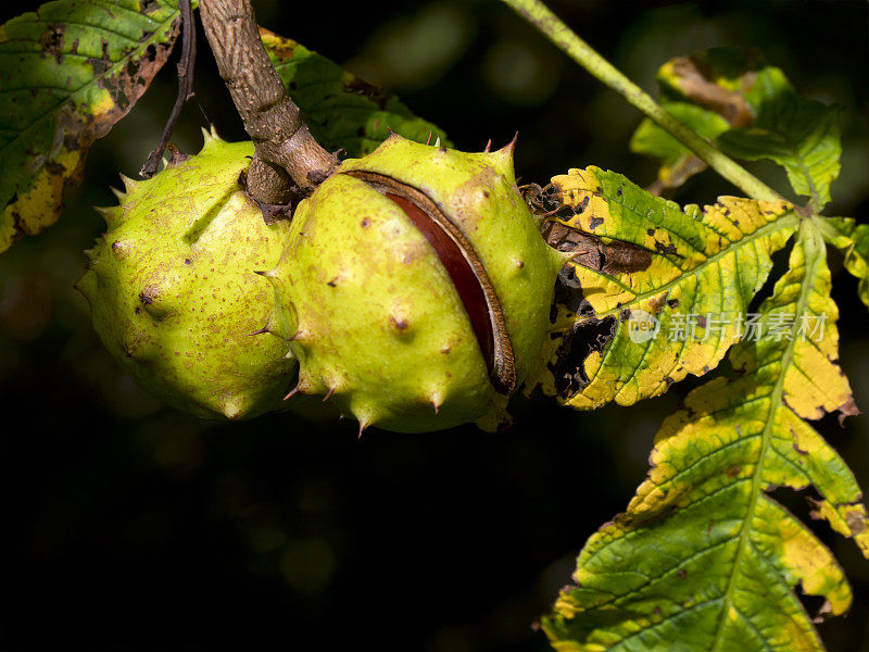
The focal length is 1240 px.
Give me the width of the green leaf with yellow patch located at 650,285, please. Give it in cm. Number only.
5.3
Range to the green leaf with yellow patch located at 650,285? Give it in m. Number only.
0.268
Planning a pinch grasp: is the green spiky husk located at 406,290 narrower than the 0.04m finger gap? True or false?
False
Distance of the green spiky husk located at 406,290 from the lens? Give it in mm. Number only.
224
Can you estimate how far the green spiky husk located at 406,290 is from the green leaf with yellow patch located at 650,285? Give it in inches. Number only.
2.7
